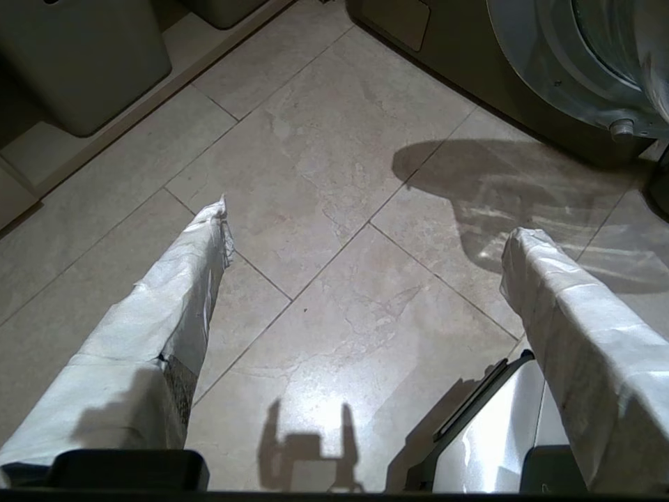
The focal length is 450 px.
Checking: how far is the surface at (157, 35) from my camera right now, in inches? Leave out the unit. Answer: 32.3
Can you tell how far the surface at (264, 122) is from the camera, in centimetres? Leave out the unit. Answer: 94.4
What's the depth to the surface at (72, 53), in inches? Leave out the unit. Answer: 27.8
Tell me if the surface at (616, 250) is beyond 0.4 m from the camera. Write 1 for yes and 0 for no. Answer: 1
